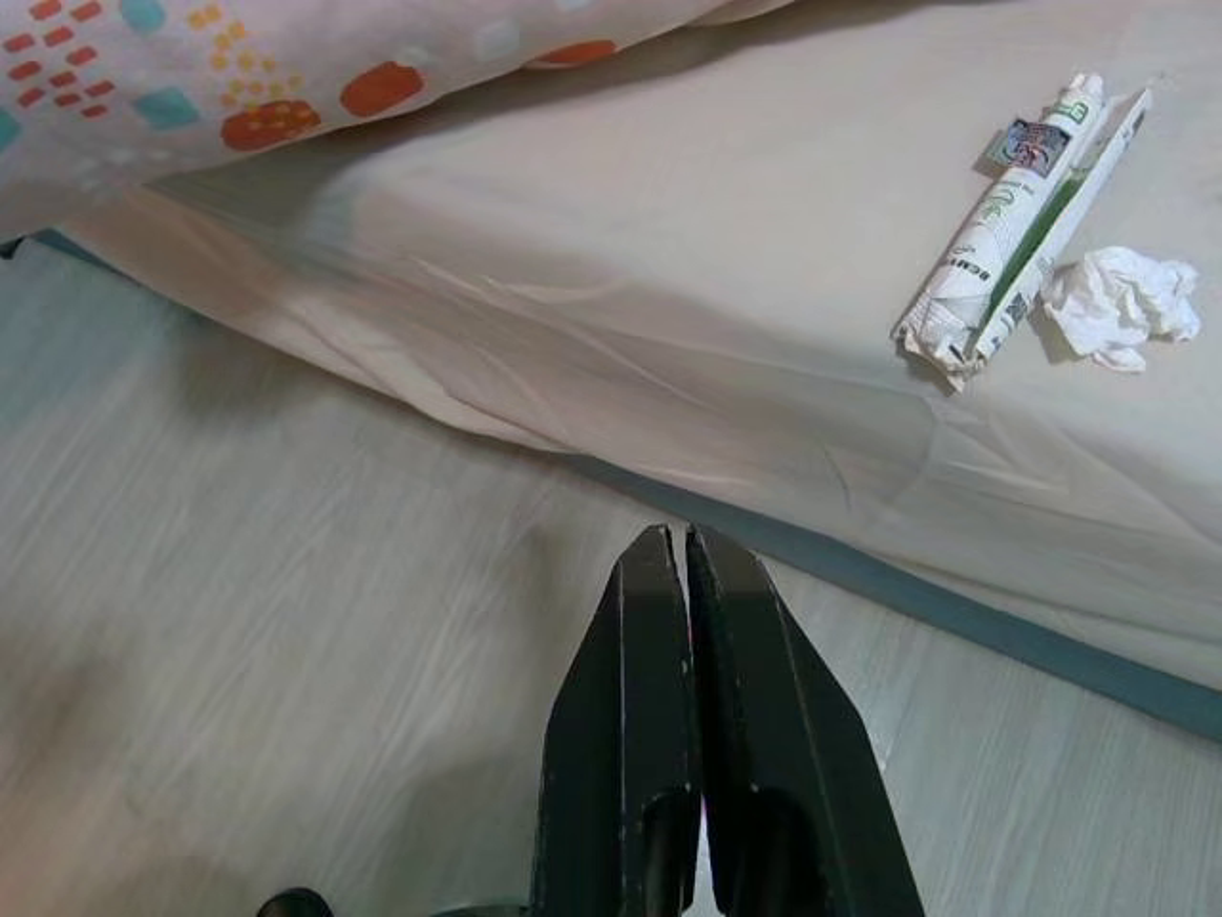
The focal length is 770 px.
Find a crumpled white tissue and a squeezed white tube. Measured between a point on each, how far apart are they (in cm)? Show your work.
Crumpled white tissue: at (1121, 302), depth ≈ 26.5 cm
Squeezed white tube: at (1009, 224), depth ≈ 27.8 cm
Difference across the image ≈ 4.5 cm
Depth difference = 27.8 - 26.5 = 1.3 cm
Total distance = √(difference across the image² + depth difference²) = √(4.5² + 1.3²) = 4.7 cm
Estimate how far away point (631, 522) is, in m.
0.714
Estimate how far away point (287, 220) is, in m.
0.383
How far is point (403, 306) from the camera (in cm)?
42.2
